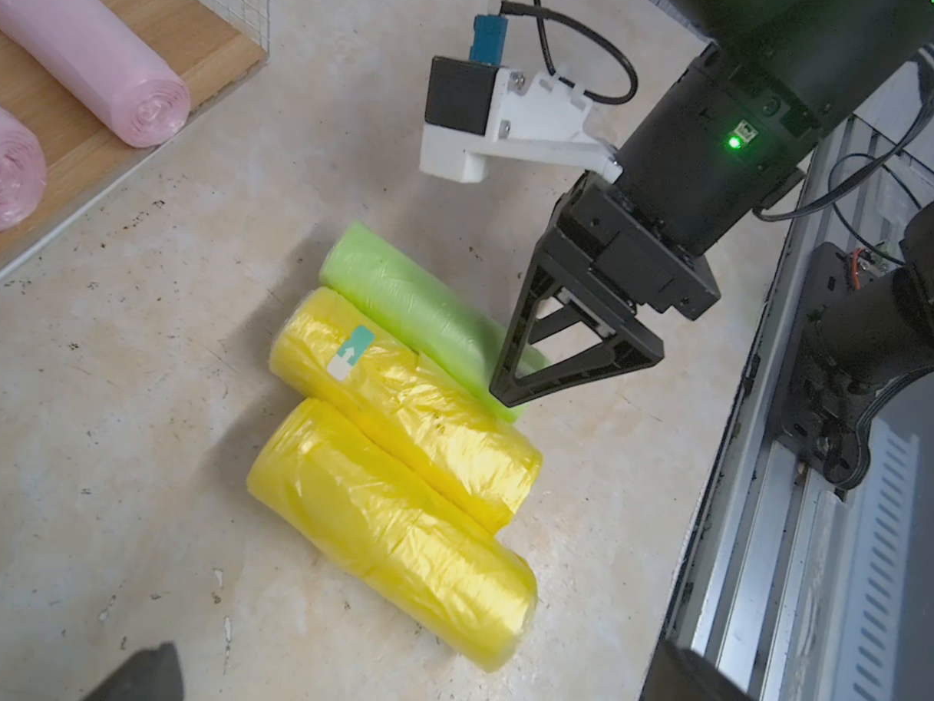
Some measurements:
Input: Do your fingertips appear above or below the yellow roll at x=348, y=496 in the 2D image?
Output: below
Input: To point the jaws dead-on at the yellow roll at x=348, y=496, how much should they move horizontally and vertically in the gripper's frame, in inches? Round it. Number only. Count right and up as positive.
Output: (-1, -2)
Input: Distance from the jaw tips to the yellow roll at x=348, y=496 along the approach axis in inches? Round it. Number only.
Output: 4
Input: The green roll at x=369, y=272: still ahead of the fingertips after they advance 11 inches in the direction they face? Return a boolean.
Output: false
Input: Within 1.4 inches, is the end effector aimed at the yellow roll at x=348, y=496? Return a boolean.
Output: false
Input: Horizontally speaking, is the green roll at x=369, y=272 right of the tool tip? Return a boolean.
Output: false
